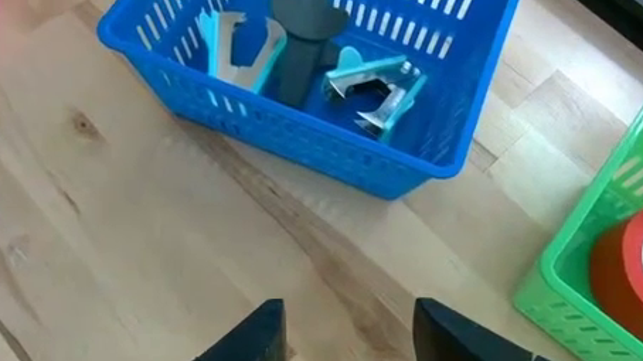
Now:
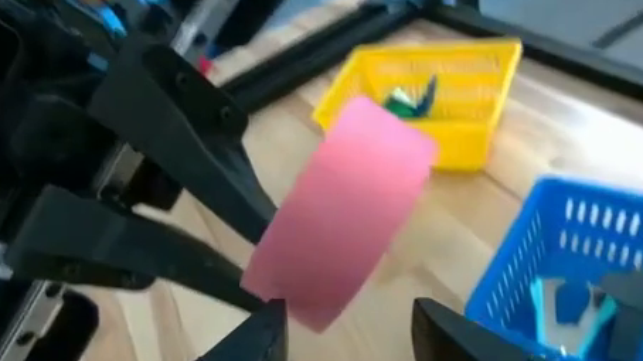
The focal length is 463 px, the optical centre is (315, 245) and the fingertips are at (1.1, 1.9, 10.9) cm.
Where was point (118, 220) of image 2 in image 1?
out of view
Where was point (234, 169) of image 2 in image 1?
out of view
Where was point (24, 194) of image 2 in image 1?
out of view
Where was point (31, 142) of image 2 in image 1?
out of view
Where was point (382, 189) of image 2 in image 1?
out of view
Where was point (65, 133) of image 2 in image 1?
out of view
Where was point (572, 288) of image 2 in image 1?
[251, 28]
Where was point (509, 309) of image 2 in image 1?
[181, 50]
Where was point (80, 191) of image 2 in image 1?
out of view
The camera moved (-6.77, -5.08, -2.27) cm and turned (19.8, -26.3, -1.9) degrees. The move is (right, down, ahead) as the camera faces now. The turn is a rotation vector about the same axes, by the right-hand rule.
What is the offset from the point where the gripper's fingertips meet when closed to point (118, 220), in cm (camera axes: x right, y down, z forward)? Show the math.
In image 1: out of view, so can't triangulate
Estimated depth ≈ 13.3 cm
Right of the camera = (x − centre x) × depth ÷ focal length = (118 − 315) × 13.3 ÷ 463 = -5.7 cm
Down from the camera = (y − centre y) × depth ÷ focal length = (220 − 245) × 13.3 ÷ 463 = -0.7 cm
Offset = (right, down, depth) − fingertips = (-5.7, -0.7, 13.3) − (1.1, 1.9, 10.9) = (-6.8, -2.6, 2.4) cm
Between the fingers? no
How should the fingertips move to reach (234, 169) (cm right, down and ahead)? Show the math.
In image 1: out of view, so can't triangulate
Estimated depth ≈ 13.9 cm
Right of the camera = (x − centre x) × depth ÷ focal length = (234 − 315) × 13.9 ÷ 463 = -2.4 cm
Down from the camera = (y − centre y) × depth ÷ focal length = (169 − 245) × 13.9 ÷ 463 = -2.3 cm
Offset = (right, down, depth) − fingertips = (-2.4, -2.3, 13.9) − (1.1, 1.9, 10.9) = (-3.5, -4.2, 3.0) cm
Between the fingers? no
